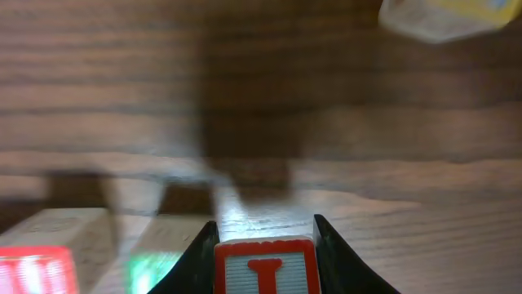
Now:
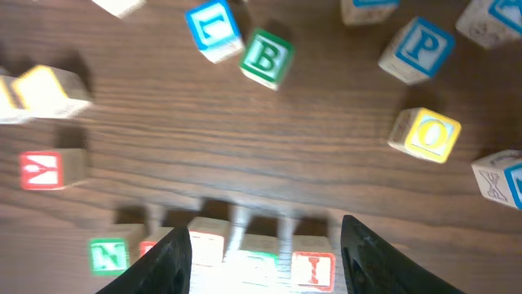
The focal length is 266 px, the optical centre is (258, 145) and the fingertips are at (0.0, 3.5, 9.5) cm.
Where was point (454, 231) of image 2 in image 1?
[495, 165]
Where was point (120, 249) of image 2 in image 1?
out of view
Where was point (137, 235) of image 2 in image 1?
out of view
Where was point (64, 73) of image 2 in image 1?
out of view
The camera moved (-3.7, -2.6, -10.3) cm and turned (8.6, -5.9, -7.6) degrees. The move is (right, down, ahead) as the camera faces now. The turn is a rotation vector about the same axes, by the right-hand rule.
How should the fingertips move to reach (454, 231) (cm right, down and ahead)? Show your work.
In image 1: (495, 165)
Lens distortion: small
Without the rotation = (495, 165) rotated by (-8.6, 5.9, 7.6) degrees = (551, 248)
Parallax in x = 551 − 454 = 97 px
Pixels from centre = 551 − 258 = 293 px
Depth = (focal length × move right − pixels from centre × move ahead) / parallax = (266 × (-3.7) − 293 × (-10.3)) / 97 = (-984.2 − (-3017.9)) / 97 = 2033.7 / 97 = 21.0 cm
Right of the camera ≈ 15.7 cm
Down from the camera ≈ 6.9 cm
Offset = (right, down, depth) − fingertips = (15.7, 6.9, 21.0) − (0.0, 3.5, 9.5) = (15.7, 3.4, 11.5) cm
Between the fingers? no
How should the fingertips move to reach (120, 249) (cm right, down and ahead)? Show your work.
In image 1: out of view, so can't triangulate
Depth by eye ≈ 20.3 cm
Right of the camera ≈ -10.7 cm
Down from the camera ≈ 8.0 cm
Offset = (right, down, depth) − fingertips = (-10.7, 8.0, 20.3) − (0.0, 3.5, 9.5) = (-10.7, 4.5, 10.8) cm
Between the fingers? no
